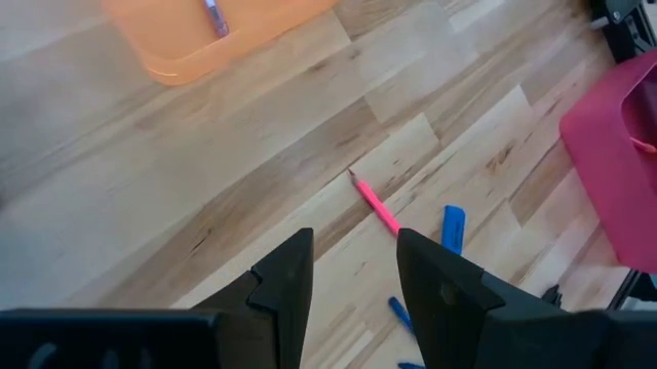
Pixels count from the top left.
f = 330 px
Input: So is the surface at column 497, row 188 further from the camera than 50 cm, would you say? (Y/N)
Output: N.
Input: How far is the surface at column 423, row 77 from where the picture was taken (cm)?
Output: 33 cm.
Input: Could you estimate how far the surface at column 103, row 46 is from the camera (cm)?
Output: 22 cm.
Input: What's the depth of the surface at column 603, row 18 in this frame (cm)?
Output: 45 cm.
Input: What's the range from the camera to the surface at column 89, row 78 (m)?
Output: 0.21 m.
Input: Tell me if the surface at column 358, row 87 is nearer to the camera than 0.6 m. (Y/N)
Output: Y.
